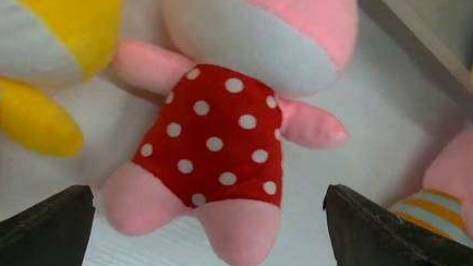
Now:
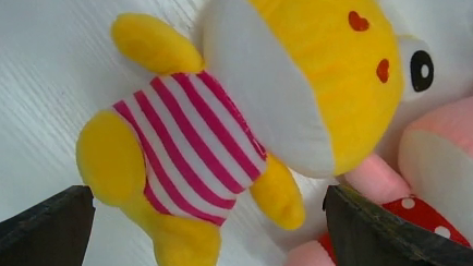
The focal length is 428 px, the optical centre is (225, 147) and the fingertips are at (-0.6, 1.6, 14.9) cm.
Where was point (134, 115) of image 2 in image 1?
out of view
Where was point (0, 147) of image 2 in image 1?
out of view
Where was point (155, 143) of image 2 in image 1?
out of view
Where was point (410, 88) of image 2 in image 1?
out of view
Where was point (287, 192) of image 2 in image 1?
[43, 113]
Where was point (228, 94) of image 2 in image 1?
out of view
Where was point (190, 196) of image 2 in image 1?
out of view
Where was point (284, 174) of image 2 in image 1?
[32, 96]
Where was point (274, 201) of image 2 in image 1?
[31, 129]
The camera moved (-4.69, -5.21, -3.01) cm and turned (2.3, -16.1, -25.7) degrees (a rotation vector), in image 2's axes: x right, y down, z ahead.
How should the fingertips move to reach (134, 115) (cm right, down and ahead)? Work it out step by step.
Match in image 1: out of view, so can't triangulate
Depth by eye ≈ 20.7 cm
Right of the camera = (x - centre x) · depth / focal length = (134 - 225) · 20.7 / 428 = -4.4 cm
Down from the camera = (y - centre y) · depth / focal length = (115 - 147) · 20.7 / 428 = -1.5 cm
Offset = (right, down, depth) - fingertips = (-4.4, -1.5, 20.7) - (-0.6, 1.6, 14.9) = (-3.8, -3.1, 5.8) cm
Would the fingertips close on that exact spot? no
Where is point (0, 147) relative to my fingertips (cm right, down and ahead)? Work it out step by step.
Match in image 1: out of view, so can't triangulate
Depth by eye ≈ 25.5 cm
Right of the camera = (x - centre x) · depth / focal length = (0 - 225) · 25.5 / 428 = -13.4 cm
Down from the camera = (y - centre y) · depth / focal length = (147 - 147) · 25.5 / 428 = 0.0 cm
Offset = (right, down, depth) - fingertips = (-13.4, 0.0, 25.5) - (-0.6, 1.6, 14.9) = (-12.8, -1.6, 10.6) cm
Would the fingertips close on that exact spot? no
